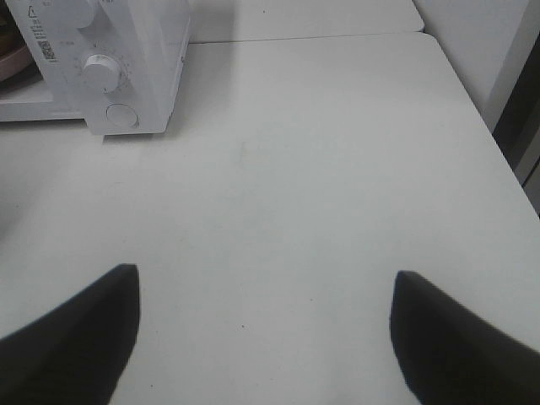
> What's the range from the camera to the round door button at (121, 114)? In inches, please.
19.8 inches
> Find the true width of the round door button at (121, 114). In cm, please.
3.5 centimetres
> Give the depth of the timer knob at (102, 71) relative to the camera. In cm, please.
44.3 centimetres
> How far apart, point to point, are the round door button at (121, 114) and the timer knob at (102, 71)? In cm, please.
6.9 centimetres
